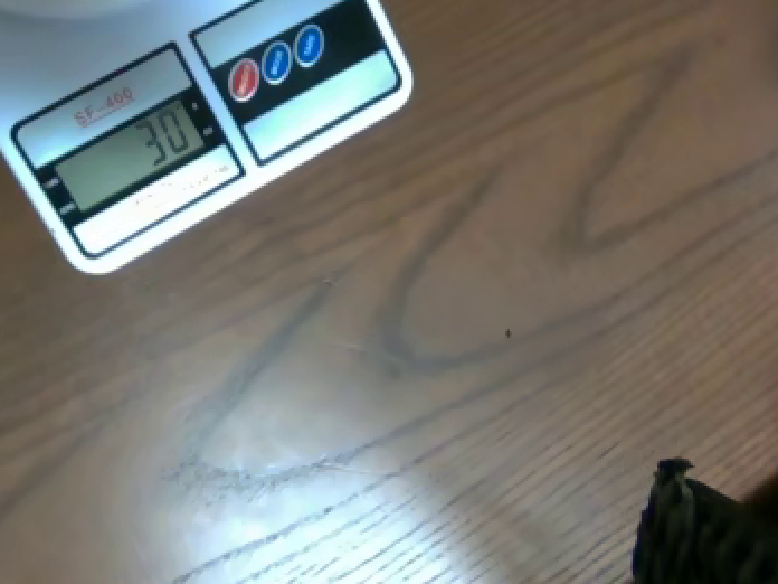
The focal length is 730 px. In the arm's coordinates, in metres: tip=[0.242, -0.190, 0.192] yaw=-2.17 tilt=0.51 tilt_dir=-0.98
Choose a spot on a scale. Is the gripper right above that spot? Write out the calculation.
Scale: at (159, 104)
Spot straight below the gripper: (202, 353)
Offset right in the image ≈ -0.018 m
Offset up in the image ≈ 0.094 m
Image right, in the arm's axes = (cos(yaw), sin(yaw)) = (cos(-2.17), sin(-2.17)) = (-0.564, -0.826)
Image up, in the arm's axes = (-sin(yaw), cos(yaw)) = (0.826, -0.564)
Move = offset right * image right + offset up * image up = -0.018 * (-0.564, -0.826) + 0.094 * (0.826, -0.564) = (0.088, -0.038) m
New position = tip + move = (0.242, -0.190) + (0.088, -0.038) = (0.330, -0.228) m
Distance to move = sqrt(0.088^2 + (-0.038)^2) = 0.096 m
Lined up (within 0.02 m)? 0.096 >= 0.02, so no
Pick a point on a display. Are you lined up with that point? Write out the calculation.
Display: at (146, 148)
Spot straight below the gripper: (202, 353)
Offset right in the image ≈ -0.023 m
Offset up in the image ≈ 0.079 m
Image right, in the arm's axes = (cos(yaw), sin(yaw)) = (cos(-2.17), sin(-2.17)) = (-0.564, -0.826)
Image up, in the arm's axes = (-sin(yaw), cos(yaw)) = (0.826, -0.564)
Move = offset right * image right + offset up * image up = -0.023 * (-0.564, -0.826) + 0.079 * (0.826, -0.564) = (0.078, -0.026) m
New position = tip + move = (0.242, -0.190) + (0.078, -0.026) = (0.320, -0.216) m
Distance to move = sqrt(0.078^2 + (-0.026)^2) = 0.082 m
Lined up (within 0.02 m)? 0.082 >= 0.02, so no
